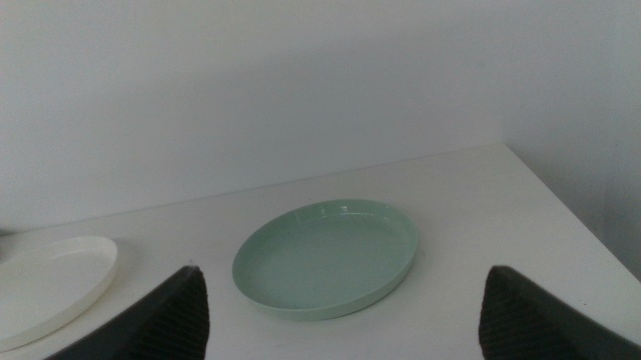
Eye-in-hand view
The fingertips would come level with the mint green bowl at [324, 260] after a forward move of 297 millimeters.
Measured sideways from the fingers, the position of the mint green bowl is 2 millimeters to the left.
